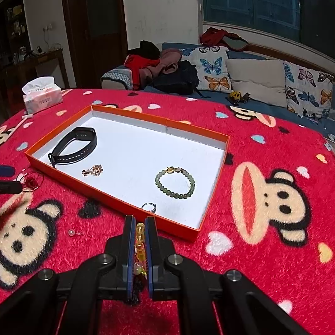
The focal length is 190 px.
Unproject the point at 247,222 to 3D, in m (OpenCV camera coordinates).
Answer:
(0.105, 0.068, 0.224)

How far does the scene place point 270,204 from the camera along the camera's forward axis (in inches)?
9.60

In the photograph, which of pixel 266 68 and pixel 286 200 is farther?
pixel 266 68

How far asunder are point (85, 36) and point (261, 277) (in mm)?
2880

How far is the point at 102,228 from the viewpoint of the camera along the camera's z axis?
21.0 centimetres

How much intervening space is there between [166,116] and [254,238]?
30.3cm

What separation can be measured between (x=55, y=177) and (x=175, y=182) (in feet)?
0.592

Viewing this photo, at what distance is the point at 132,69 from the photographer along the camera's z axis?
1341mm

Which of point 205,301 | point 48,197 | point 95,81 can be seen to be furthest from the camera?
point 95,81

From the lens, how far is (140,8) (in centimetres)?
149.9

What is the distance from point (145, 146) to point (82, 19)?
104.16 inches

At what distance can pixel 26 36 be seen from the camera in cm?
184.5

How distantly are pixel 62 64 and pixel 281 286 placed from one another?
9.635 ft

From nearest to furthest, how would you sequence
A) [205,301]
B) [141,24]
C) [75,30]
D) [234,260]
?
[205,301], [234,260], [141,24], [75,30]

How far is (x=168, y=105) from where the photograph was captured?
18.00 inches

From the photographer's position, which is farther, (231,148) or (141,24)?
(141,24)

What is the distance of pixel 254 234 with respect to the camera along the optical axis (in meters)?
0.210

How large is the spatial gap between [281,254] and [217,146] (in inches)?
8.22

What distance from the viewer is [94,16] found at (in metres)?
1.796

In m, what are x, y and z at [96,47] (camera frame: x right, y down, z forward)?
(-0.859, -1.583, 2.020)

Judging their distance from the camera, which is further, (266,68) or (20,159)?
(266,68)

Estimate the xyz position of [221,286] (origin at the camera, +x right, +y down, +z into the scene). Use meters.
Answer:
(0.025, 0.051, 0.069)

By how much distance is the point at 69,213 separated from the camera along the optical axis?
21.8 cm
